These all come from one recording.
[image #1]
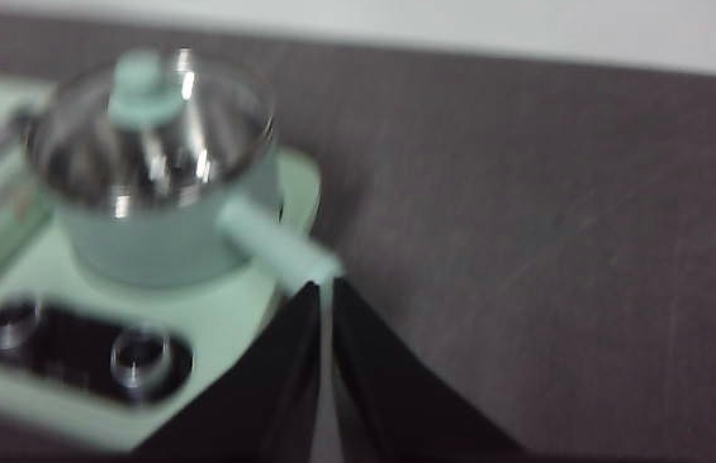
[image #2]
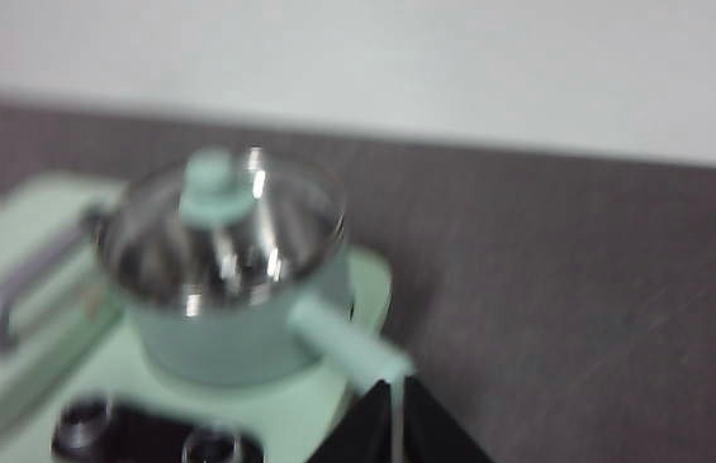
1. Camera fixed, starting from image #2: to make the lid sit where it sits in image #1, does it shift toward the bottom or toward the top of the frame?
Toward the top.
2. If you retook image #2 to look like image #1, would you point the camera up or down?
Down.
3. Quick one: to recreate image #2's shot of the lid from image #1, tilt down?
No.
